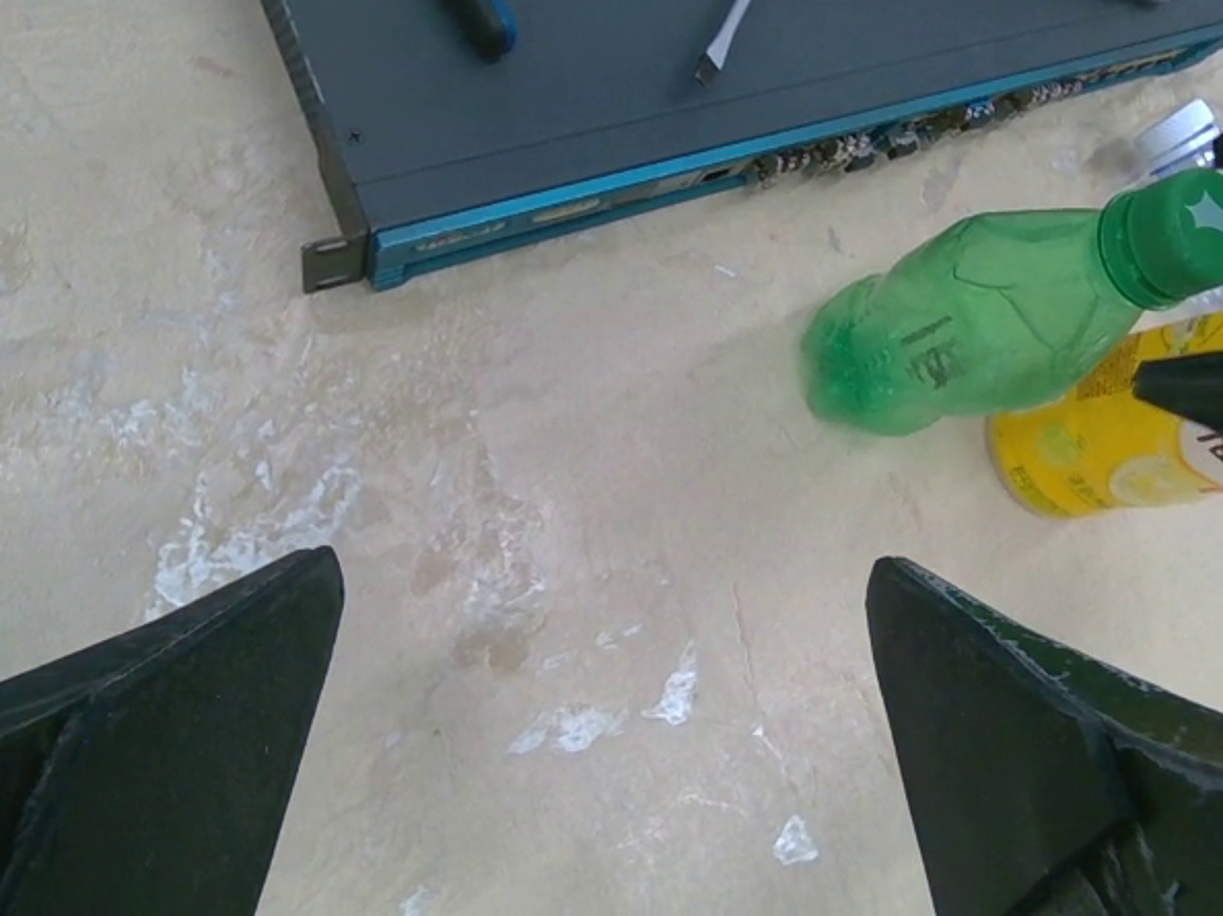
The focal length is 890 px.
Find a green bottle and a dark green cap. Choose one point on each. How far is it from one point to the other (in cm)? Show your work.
Green bottle: at (964, 334), depth ≈ 26.4 cm
Dark green cap: at (1176, 225), depth ≈ 20.8 cm
Offset in the image plane ≈ 3.7 cm
Depth offset = 26.4 - 20.8 = 5.6 cm
Distance = √(offset in the image plane² + depth offset²) = √(3.7² + 5.6²) = 6.7 cm
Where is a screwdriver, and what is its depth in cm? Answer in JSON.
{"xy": [715, 52], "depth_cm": 29.5}
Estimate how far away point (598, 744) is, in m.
0.301
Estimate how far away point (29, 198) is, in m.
0.271
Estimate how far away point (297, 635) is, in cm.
13.0
